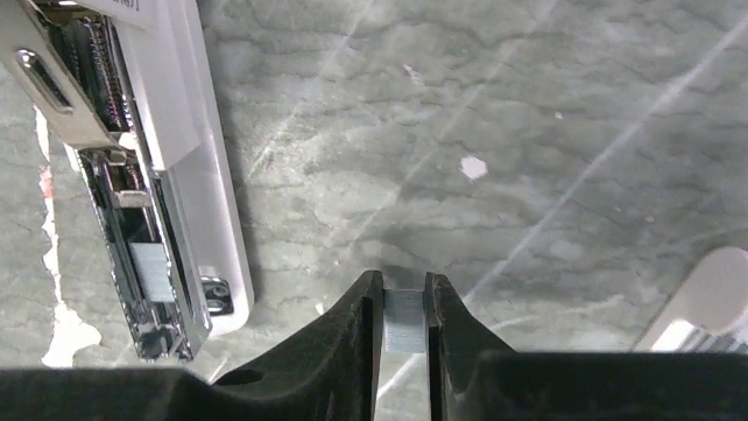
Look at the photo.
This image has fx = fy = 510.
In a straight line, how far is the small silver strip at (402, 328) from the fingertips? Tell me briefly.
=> From the end effector fingertips to the small silver strip at (402, 328) it is 2.2 cm.
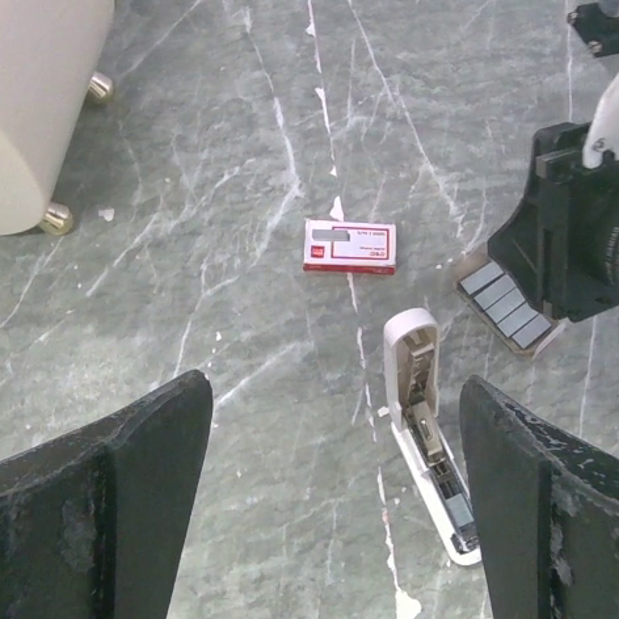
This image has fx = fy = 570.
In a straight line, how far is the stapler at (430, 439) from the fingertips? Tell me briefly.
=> From the end effector fingertips to the stapler at (430, 439) it is 22.1 cm.
